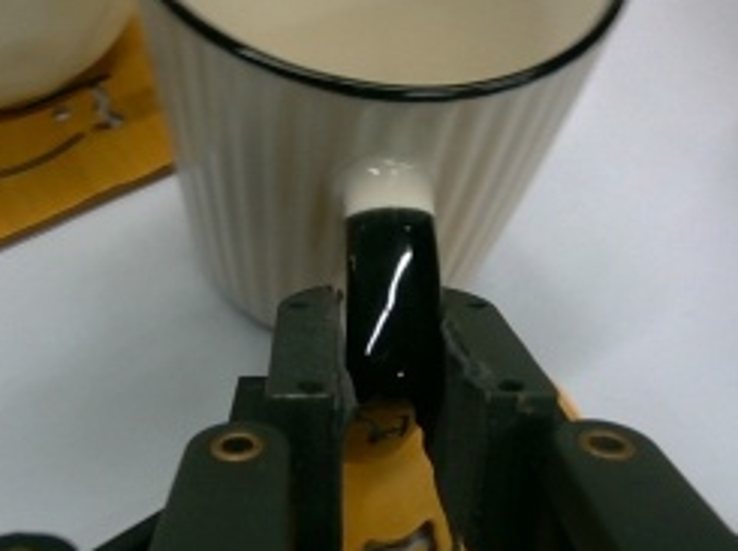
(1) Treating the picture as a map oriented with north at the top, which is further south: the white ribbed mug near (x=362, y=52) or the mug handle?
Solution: the mug handle
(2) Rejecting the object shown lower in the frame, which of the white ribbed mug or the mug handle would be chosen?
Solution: the white ribbed mug
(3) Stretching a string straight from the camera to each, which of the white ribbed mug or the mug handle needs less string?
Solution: the mug handle
